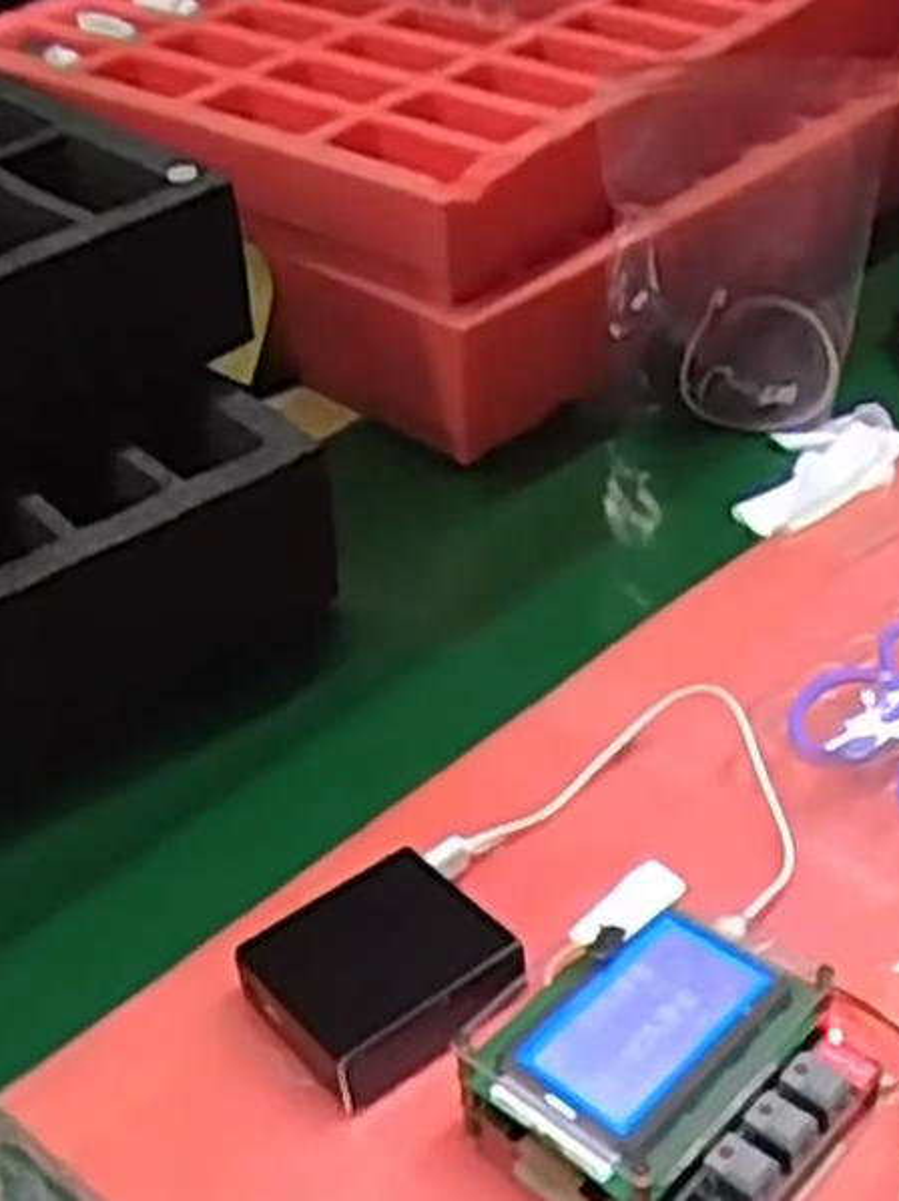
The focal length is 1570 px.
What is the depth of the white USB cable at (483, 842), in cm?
56.9
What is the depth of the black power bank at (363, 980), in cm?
52.1
